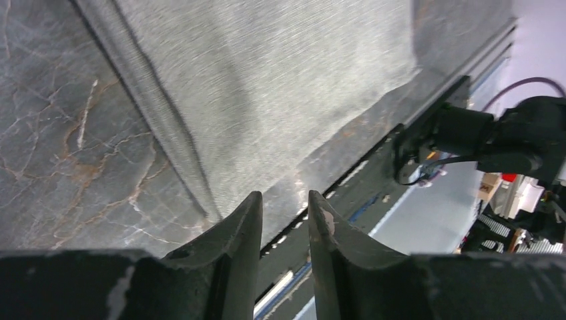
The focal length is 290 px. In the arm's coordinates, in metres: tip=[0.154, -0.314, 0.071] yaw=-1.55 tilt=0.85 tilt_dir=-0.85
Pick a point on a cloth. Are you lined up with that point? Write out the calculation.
Cloth: at (250, 73)
Spot straight below the gripper: (223, 163)
Error right in the image: about 0.022 m
Error up in the image: about 0.057 m
Image right, in the arm's axes = (cos(yaw), sin(yaw)) = (cos(-1.55), sin(-1.55)) = (0.021, -1.000)
Image up, in the arm's axes = (-sin(yaw), cos(yaw)) = (1.000, 0.021)
Move = error right * image right + error up * image up = 0.022 * (0.021, -1.000) + 0.057 * (1.000, 0.021) = (0.057, -0.021) m
New position = tip + move = (0.154, -0.314) + (0.057, -0.021) = (0.211, -0.335) m
Distance to move = sqrt(0.057^2 + (-0.021)^2) = 0.061 m
Lined up (within 0.02 m)? 0.061 >= 0.02, so no
